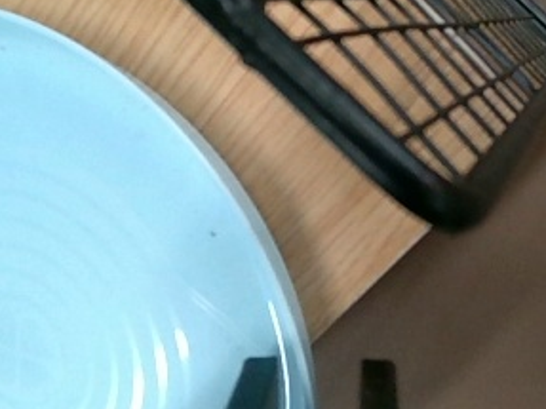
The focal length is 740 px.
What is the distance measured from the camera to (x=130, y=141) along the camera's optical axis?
6.82 inches

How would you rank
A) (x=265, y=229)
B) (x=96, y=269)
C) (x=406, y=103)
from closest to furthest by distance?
(x=406, y=103)
(x=265, y=229)
(x=96, y=269)

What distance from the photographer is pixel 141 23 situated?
0.565 feet

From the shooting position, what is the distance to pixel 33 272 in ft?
0.66

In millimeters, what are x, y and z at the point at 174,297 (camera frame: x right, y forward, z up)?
(-23, 184, -22)

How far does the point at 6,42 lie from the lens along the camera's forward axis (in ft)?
0.58

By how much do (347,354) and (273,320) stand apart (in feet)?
0.66

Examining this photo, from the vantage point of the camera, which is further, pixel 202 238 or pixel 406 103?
pixel 202 238

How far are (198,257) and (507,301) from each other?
0.619ft

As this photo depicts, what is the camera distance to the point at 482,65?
131 millimetres

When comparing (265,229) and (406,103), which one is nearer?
(406,103)

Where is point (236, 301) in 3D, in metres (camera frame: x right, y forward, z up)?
(-0.008, 0.174, -0.022)

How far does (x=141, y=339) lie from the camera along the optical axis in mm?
193

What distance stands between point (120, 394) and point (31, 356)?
0.03 m

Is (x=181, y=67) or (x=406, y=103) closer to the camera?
(x=406, y=103)

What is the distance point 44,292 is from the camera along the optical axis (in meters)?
0.20

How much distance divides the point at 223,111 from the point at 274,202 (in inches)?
0.94

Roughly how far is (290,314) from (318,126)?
0.10 metres

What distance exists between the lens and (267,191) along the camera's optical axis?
0.557ft

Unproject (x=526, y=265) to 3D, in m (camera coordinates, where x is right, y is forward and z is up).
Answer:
(0.109, 0.311, -0.027)

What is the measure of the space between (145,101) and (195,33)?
2.0cm

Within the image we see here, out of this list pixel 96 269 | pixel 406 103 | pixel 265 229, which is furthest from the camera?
pixel 96 269

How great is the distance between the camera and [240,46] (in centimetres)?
6.3
